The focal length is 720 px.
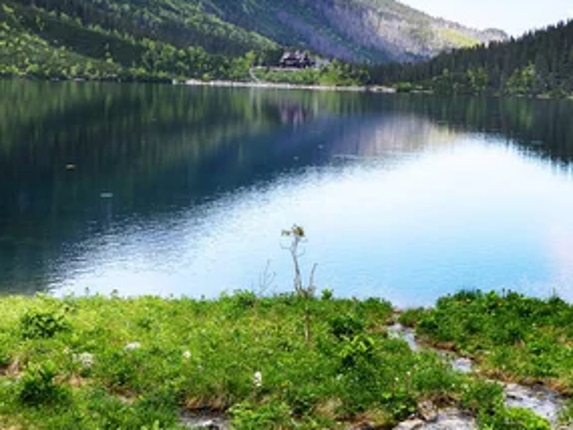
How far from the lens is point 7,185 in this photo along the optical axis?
79.7 metres

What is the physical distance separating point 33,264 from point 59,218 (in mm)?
15320

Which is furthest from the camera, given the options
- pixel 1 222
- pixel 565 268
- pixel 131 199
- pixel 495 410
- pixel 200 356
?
pixel 131 199

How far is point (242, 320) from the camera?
2492 cm

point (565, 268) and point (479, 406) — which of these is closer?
point (479, 406)

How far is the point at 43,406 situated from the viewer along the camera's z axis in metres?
16.6

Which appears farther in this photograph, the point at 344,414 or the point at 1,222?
the point at 1,222

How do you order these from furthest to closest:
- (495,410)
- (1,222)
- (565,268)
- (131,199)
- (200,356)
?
(131,199) > (1,222) > (565,268) > (200,356) > (495,410)

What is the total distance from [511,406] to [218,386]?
7201 millimetres

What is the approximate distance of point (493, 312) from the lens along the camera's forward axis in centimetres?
2583

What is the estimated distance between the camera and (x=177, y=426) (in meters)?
15.9

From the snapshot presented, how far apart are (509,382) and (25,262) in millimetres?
39044

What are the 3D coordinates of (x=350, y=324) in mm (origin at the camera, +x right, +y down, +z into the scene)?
(2113, 3477, 23078)

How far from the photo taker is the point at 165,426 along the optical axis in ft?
53.3

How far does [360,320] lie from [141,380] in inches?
308

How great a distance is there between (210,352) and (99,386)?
324 centimetres

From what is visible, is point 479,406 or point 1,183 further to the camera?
point 1,183

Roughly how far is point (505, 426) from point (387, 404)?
3323 mm

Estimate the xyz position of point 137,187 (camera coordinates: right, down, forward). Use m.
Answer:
(-15.88, -3.09, 81.21)

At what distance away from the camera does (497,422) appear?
1544 centimetres

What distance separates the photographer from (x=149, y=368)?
770 inches

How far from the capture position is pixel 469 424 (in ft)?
54.6

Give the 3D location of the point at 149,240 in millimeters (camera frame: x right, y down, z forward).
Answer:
(-10405, 1864, 58170)
